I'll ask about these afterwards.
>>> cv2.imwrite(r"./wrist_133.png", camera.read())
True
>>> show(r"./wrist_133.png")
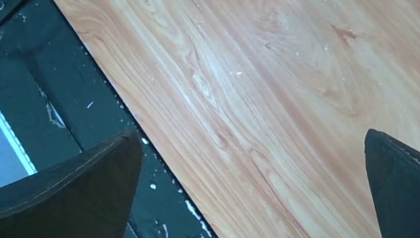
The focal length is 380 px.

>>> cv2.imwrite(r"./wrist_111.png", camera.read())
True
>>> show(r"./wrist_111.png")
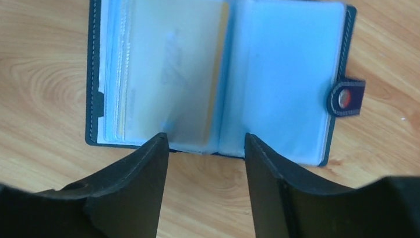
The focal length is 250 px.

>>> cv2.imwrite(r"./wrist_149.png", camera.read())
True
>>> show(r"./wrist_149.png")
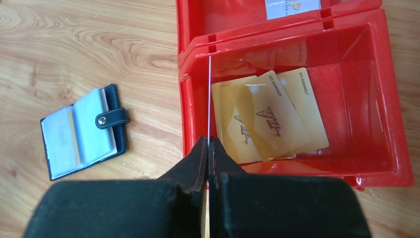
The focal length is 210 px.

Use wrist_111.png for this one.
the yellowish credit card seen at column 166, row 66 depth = 141 millimetres
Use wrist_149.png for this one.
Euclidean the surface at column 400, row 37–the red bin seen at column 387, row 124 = 125 millimetres
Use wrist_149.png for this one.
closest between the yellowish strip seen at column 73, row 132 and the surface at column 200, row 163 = The surface at column 200, row 163
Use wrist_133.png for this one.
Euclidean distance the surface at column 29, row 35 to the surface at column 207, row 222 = 273 millimetres
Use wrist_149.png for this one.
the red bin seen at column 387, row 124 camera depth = 139 millimetres
